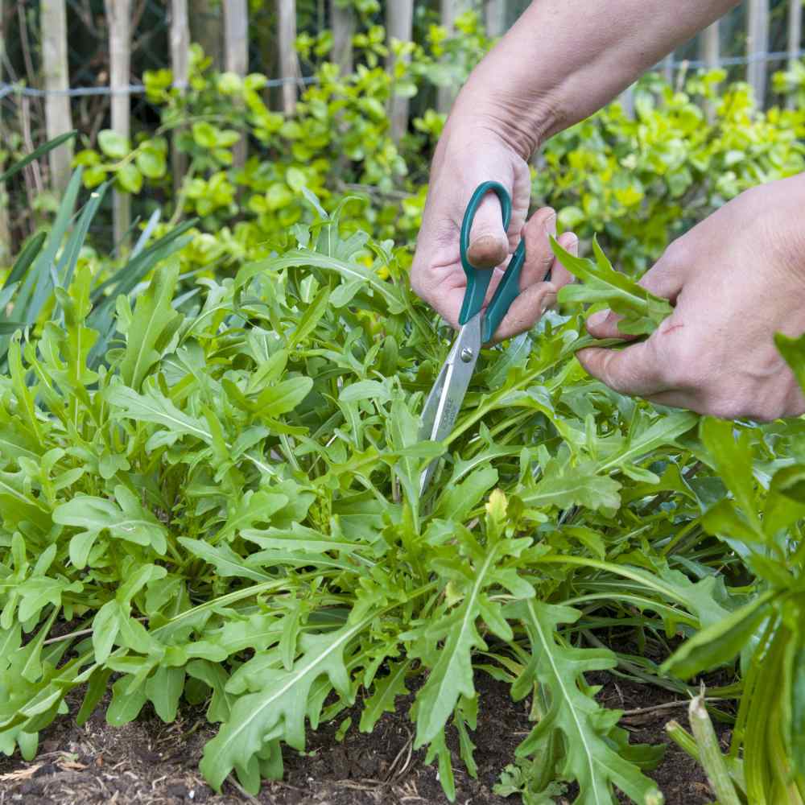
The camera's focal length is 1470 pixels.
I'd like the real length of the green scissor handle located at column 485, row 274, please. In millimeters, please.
~82 millimeters.
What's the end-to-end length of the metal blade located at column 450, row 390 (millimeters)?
~97 millimeters.
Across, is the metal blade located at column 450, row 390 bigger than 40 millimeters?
No.
